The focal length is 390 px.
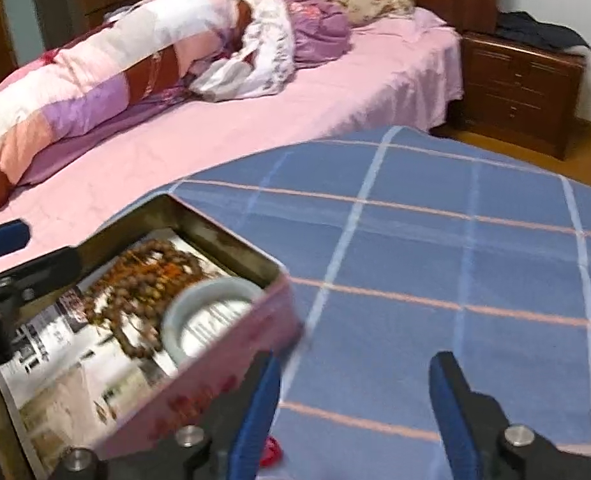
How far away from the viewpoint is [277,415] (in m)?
0.20

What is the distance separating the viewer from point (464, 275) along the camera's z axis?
0.25m

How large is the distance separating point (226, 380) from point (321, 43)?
116.4 cm

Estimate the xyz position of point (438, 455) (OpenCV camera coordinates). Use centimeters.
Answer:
(6.9, 10.9, 16.6)

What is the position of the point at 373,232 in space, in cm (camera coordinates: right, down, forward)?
(5.8, -0.6, 29.3)

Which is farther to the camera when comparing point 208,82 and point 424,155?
point 208,82

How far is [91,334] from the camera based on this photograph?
0.820 feet

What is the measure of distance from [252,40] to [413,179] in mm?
897

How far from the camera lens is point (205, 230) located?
11.22 inches

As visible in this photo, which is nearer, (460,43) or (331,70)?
(331,70)

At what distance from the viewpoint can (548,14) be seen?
134.4 centimetres

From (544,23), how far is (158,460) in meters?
2.08

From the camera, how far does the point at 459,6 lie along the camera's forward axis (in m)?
1.39

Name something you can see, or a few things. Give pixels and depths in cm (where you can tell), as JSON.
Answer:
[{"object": "pale jade bangle", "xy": [209, 312]}, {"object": "metal tin", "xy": [235, 357], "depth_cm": 20.0}, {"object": "red cord", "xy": [270, 449]}, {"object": "round table", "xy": [490, 261], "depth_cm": 25.3}]

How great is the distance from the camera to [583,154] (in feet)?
4.62

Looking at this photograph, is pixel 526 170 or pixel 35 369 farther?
pixel 526 170

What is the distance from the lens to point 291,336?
238mm

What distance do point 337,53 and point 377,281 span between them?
1126 millimetres
